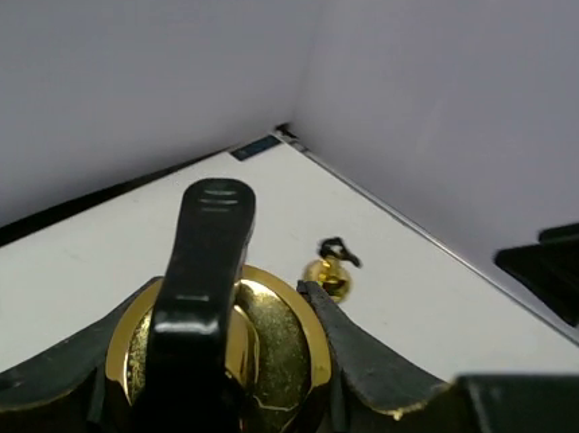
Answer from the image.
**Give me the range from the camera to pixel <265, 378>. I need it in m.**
Its depth is about 0.089 m.

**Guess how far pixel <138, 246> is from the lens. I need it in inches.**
Roughly 28.0 in.

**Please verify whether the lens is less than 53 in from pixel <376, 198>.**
yes

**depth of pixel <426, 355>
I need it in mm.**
685 mm or so.

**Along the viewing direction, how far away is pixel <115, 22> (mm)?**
Roughly 634 mm.

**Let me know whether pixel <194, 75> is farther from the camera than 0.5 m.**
yes

